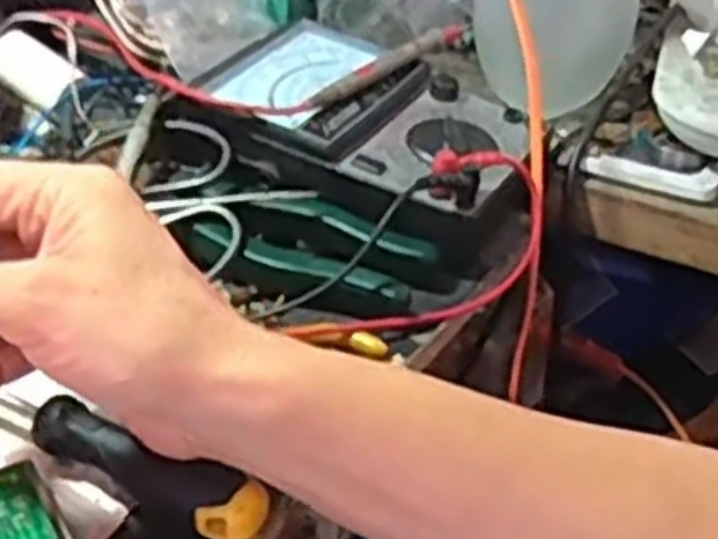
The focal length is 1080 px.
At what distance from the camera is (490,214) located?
56.2cm

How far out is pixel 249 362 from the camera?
0.346 metres

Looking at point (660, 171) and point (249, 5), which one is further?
point (249, 5)

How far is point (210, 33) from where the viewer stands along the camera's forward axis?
641mm

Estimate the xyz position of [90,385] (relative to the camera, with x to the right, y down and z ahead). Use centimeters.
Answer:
(-8.5, 3.7, 34.3)

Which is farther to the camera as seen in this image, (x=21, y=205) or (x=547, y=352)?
(x=547, y=352)

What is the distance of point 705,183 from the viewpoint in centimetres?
55.6

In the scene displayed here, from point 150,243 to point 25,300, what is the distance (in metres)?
0.046

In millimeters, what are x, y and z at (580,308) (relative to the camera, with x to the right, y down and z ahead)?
(181, 32, 877)

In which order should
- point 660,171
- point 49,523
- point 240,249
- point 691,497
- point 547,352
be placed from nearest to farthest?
point 691,497
point 49,523
point 240,249
point 660,171
point 547,352

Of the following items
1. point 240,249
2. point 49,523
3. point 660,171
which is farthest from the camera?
point 660,171

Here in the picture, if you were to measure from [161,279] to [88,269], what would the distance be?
0.023 metres

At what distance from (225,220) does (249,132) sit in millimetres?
52

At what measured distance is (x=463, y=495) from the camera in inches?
13.62

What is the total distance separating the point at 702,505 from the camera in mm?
337

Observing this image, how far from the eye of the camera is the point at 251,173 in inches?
21.14

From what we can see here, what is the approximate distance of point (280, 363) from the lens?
348 mm

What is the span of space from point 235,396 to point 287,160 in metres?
0.209

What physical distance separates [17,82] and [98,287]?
31.5 centimetres

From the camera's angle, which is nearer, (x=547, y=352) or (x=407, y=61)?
(x=407, y=61)

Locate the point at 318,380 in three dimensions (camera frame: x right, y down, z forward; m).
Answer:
(-0.013, 0.036, 0.347)

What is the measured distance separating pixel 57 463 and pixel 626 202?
1.041 ft

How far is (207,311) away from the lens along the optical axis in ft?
1.164
